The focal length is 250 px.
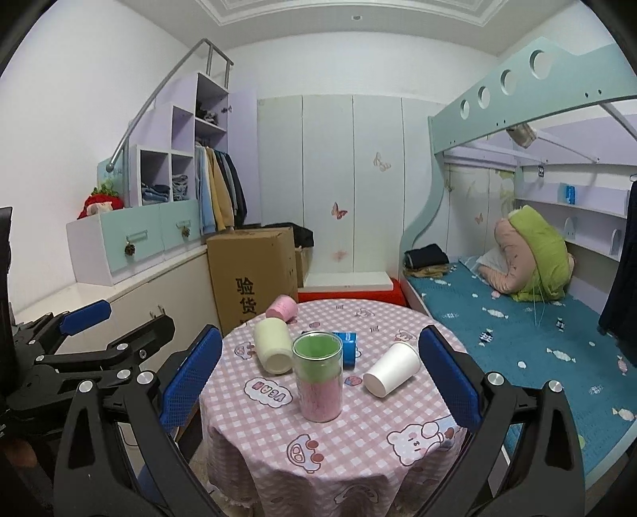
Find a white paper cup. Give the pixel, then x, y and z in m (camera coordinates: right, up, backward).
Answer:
(392, 368), at (0.121, -0.179, -0.359)

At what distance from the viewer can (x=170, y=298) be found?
98.4 cm

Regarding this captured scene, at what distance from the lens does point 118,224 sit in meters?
0.76

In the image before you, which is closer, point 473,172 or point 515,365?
point 515,365

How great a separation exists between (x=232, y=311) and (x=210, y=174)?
864mm

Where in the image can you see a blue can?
[345, 345]

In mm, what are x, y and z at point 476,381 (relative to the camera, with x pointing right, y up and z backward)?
(58, -45, -68)

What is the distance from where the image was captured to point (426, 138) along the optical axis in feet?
5.50

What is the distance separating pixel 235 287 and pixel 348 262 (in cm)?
97.8

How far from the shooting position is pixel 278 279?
1.30 metres

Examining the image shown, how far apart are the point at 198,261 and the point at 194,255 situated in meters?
0.05

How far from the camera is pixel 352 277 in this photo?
6.193 ft

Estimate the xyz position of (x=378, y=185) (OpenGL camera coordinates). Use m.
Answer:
(0.464, 0.566, -1.816)

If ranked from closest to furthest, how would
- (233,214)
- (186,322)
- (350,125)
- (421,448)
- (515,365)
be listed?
(421,448) → (515,365) → (186,322) → (233,214) → (350,125)

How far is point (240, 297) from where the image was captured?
4.418 feet

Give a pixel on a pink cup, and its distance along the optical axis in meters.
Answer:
(281,308), 0.617 meters

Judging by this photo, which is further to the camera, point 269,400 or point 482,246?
point 482,246

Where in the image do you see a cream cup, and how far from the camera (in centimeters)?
(273, 345), 42.8 centimeters

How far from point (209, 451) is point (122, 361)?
428 mm

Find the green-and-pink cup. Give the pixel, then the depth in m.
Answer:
(317, 380), 0.296 m

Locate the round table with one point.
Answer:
(398,469)

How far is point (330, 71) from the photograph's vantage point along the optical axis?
5.276ft

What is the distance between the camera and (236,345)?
53.3 cm
